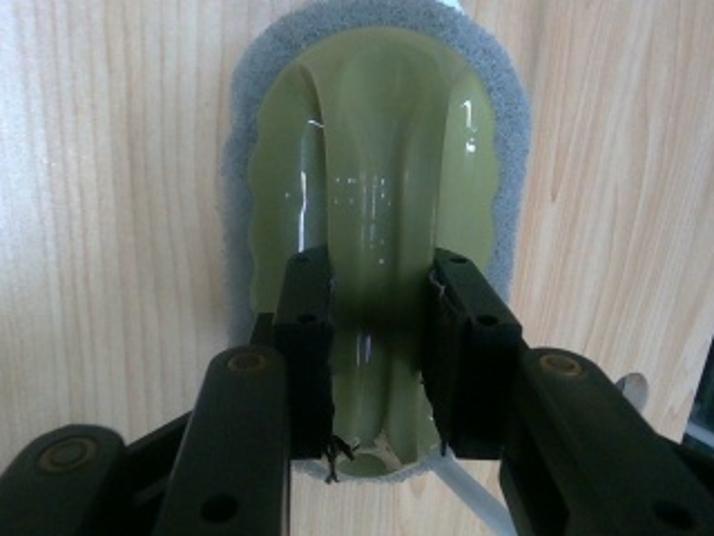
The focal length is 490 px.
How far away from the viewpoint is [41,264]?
15.7 cm

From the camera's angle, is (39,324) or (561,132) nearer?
(39,324)

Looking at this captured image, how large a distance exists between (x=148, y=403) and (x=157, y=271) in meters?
0.06

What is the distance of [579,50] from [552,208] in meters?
0.08

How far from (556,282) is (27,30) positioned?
0.26 metres

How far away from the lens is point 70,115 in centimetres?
14.9

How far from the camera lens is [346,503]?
0.25 m

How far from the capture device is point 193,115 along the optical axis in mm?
166

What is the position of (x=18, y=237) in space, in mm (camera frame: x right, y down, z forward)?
(-111, -10, 152)

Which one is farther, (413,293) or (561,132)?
(561,132)

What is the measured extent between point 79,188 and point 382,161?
116mm

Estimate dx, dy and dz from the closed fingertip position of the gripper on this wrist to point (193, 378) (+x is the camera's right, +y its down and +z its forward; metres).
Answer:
(-0.069, 0.039, 0.081)

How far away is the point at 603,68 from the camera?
0.811 feet

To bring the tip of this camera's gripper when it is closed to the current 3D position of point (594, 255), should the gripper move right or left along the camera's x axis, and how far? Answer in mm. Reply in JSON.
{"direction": "right", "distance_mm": 134}

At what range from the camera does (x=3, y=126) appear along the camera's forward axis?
14.2cm

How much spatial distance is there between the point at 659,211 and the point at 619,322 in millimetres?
72

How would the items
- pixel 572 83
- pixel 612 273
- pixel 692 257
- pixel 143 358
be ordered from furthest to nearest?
pixel 692 257 > pixel 612 273 > pixel 572 83 > pixel 143 358

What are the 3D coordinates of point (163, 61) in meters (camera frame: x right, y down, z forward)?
(-0.064, -0.069, 0.157)

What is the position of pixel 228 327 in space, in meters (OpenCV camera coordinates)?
(-0.052, 0.024, 0.193)

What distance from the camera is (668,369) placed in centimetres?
35.9

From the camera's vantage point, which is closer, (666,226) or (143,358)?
(143,358)

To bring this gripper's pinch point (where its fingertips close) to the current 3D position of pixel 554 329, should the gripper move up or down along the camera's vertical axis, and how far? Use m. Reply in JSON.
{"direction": "down", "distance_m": 0.029}

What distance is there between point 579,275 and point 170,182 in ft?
0.74

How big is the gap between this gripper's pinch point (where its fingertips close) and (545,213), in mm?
177

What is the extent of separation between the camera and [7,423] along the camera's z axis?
0.17 meters

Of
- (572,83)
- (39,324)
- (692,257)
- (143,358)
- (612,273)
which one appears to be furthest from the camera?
(692,257)

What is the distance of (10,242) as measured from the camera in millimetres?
151
